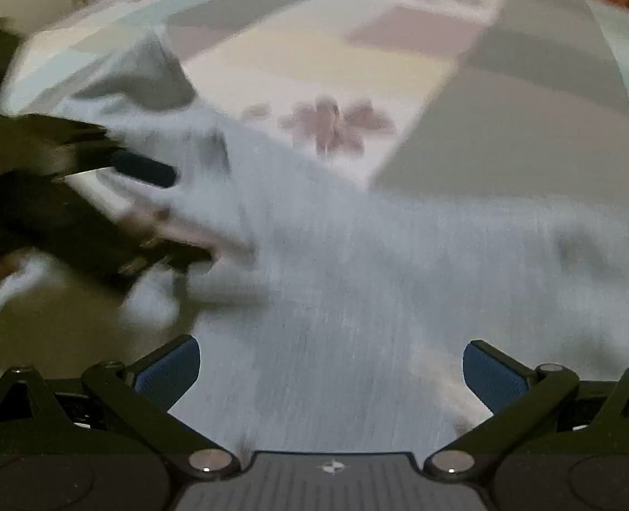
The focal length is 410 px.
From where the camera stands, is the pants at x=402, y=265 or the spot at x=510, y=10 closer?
the pants at x=402, y=265

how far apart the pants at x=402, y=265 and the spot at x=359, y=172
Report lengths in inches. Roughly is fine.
5 in

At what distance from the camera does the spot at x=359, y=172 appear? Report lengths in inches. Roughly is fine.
13 in

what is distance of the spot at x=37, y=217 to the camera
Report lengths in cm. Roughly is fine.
15 cm

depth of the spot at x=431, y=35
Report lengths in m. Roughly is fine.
0.52 m

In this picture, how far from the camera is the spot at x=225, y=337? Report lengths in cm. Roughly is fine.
23 cm

